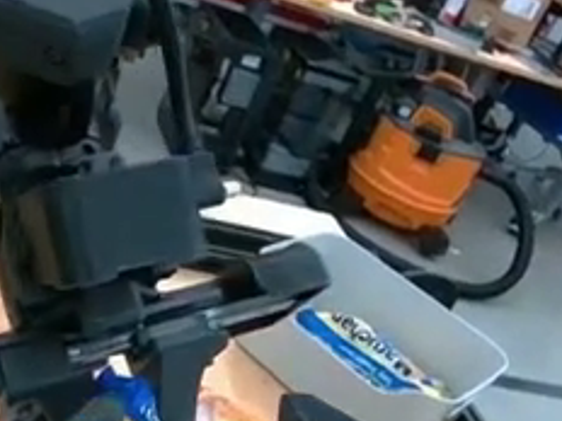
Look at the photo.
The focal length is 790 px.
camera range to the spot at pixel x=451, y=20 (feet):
12
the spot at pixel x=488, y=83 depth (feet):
13
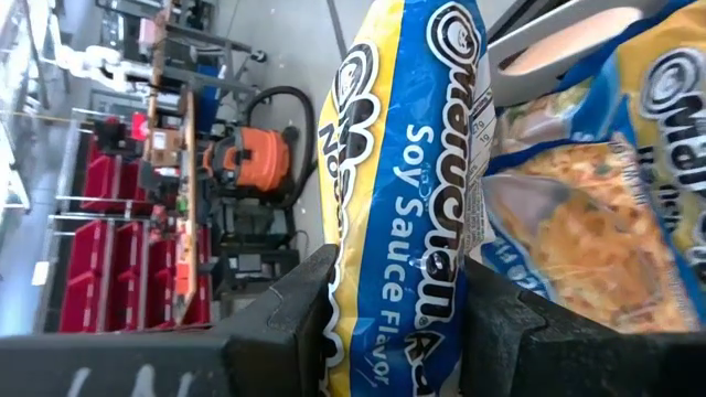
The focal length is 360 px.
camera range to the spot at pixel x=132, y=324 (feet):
10
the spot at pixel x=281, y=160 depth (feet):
8
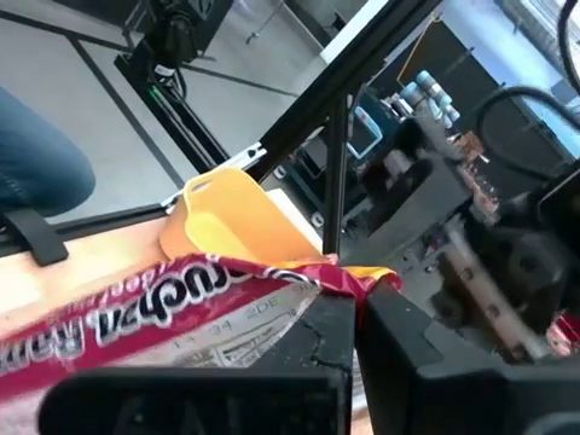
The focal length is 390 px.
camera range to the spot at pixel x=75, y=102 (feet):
6
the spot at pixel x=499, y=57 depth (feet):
12
